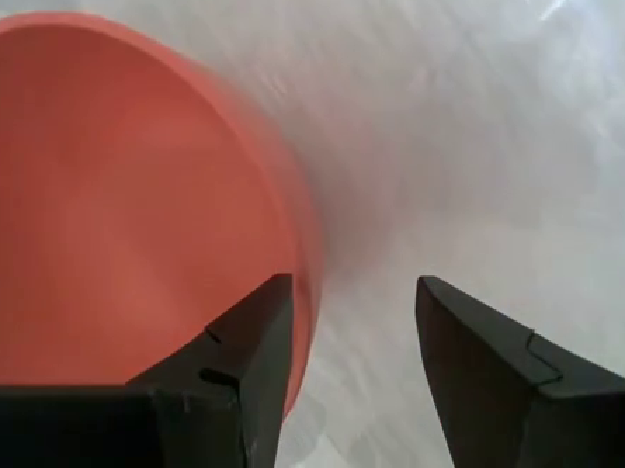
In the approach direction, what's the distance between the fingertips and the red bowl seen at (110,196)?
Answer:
0.087 meters
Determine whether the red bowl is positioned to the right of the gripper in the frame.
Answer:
nope
